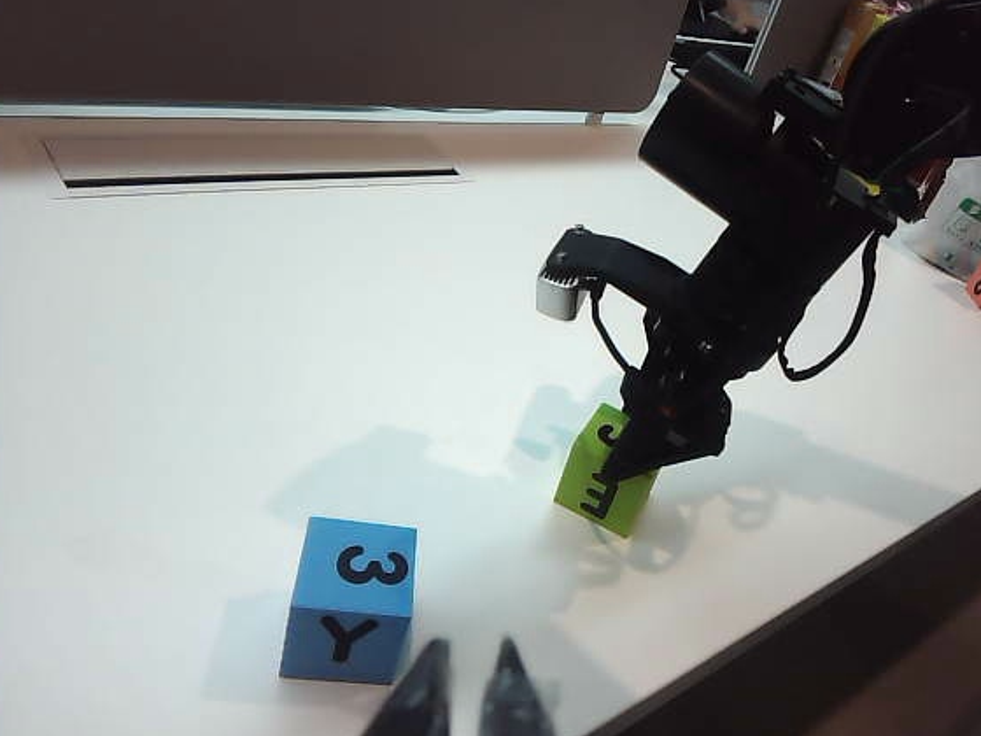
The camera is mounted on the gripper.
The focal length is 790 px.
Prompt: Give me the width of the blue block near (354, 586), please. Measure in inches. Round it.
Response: 2

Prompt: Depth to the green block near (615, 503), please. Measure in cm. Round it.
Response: 49

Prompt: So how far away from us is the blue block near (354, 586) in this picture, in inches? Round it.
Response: 14

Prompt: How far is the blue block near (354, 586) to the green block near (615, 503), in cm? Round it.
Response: 18

